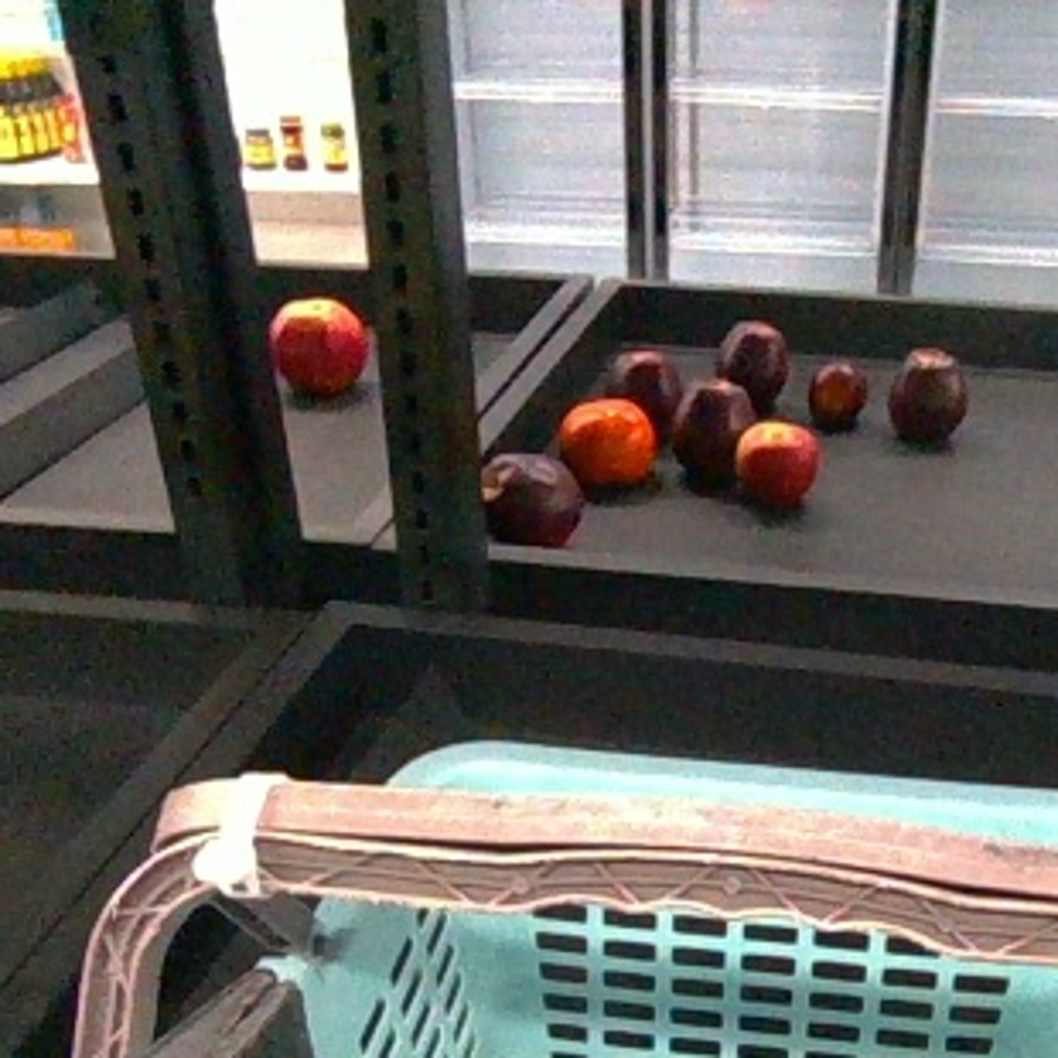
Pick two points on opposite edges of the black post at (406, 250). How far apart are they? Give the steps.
Actual span: about 5.2 cm
Edge pixels: (370, 253), (462, 246)
Span in the image = sqrt((462 - 370)^2 + (253 - 246)^2) = 92 px
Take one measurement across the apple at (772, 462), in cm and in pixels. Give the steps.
Actual span: about 7.3 cm
Edge pixels: (739, 454), (818, 474)
Span in the image = sqrt((818 - 739)^2 + (474 - 454)^2) = 81 px
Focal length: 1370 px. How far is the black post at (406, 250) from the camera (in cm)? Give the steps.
Distance = focal length * actual span / span in the image = 1370 * 5.2 / 92 = 77.4 cm
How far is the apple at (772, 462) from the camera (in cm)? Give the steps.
Distance = focal length * actual span / span in the image = 1370 * 7.3 / 81 = 123.5 cm
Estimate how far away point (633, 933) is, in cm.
53.3
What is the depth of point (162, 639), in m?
0.896
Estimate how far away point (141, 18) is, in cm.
72.3
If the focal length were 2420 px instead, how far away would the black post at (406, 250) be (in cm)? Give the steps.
Distance = focal length * actual span / span in the image = 2420 * 5.2 / 92 = 136.8 cm
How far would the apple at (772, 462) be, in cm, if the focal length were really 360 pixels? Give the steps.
Distance = focal length * actual span / span in the image = 360 * 7.3 / 81 = 32.4 cm
